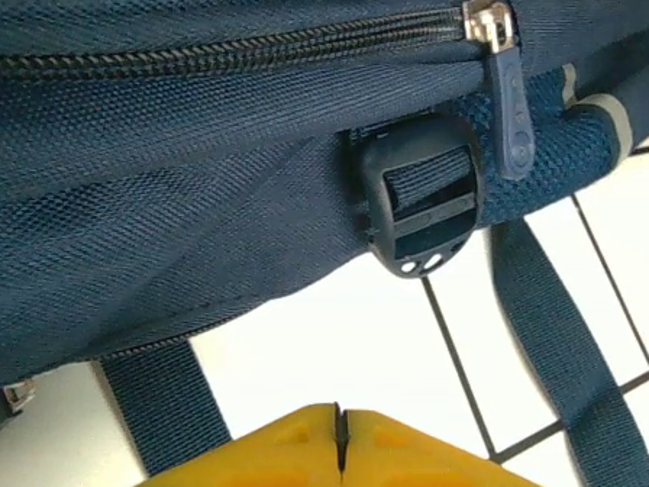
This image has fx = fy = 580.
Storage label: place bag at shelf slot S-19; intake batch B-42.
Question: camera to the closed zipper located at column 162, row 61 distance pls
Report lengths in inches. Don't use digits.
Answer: Three inches

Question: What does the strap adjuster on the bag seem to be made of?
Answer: Plastic

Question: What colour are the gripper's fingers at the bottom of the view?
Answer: Yellow

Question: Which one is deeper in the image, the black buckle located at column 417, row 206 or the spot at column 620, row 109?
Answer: The spot at column 620, row 109

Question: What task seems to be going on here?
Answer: Handling a bag, perhaps its zipper

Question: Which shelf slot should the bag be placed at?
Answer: S-19

